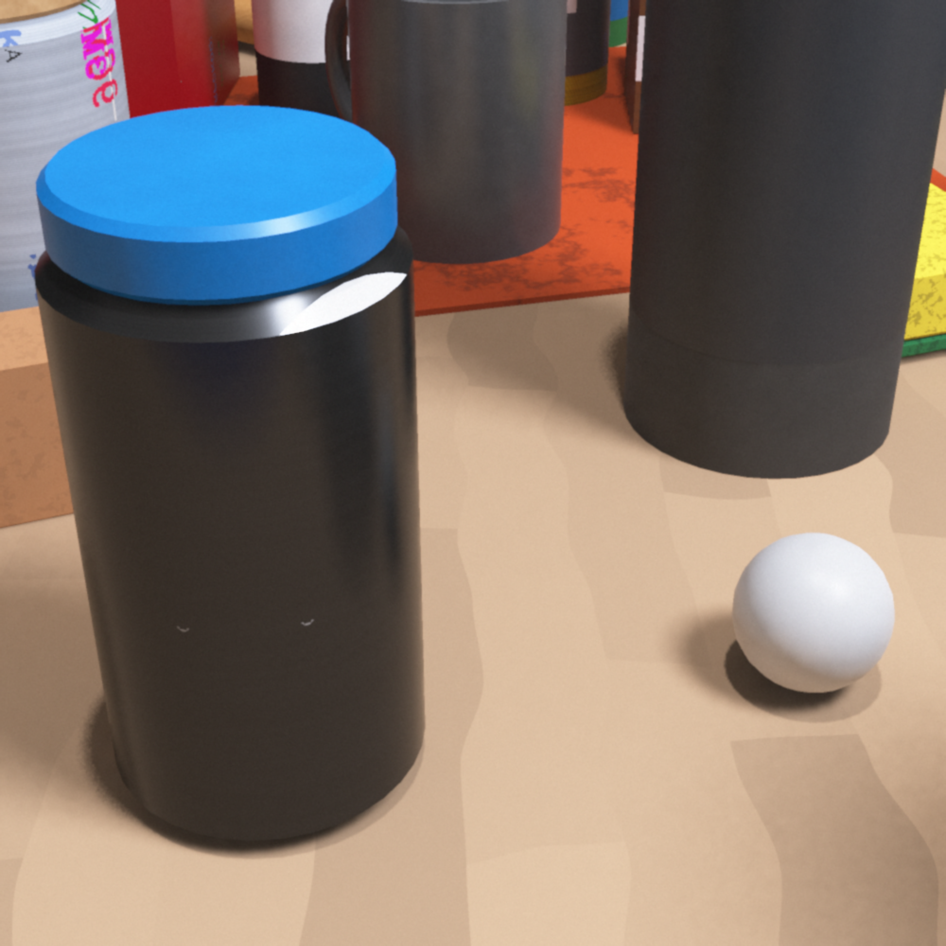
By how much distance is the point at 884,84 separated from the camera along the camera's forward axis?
41.2 cm

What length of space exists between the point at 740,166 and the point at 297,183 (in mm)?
181

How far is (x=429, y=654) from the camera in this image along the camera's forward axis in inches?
15.85

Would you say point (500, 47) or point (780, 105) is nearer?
point (780, 105)

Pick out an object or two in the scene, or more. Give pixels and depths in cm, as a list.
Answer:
- mug (460, 115): 57.3 cm
- jar (241, 458): 28.6 cm

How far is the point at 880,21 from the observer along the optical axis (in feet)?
1.32

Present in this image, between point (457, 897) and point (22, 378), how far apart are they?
0.20 m

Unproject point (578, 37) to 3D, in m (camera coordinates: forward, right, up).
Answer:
(0.750, 0.052, 0.213)

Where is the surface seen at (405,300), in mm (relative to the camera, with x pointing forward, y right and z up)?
(299, -13, 34)

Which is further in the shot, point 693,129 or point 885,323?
point 885,323

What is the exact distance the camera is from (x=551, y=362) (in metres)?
0.54

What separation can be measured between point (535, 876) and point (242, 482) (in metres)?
0.12

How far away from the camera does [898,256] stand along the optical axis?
44.8cm

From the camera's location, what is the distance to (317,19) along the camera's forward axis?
68.5 cm

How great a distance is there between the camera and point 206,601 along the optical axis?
0.30 meters

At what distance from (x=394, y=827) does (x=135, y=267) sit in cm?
14.8

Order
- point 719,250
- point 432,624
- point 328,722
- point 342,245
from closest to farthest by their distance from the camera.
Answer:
point 342,245
point 328,722
point 432,624
point 719,250

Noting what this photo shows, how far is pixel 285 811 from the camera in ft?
1.10
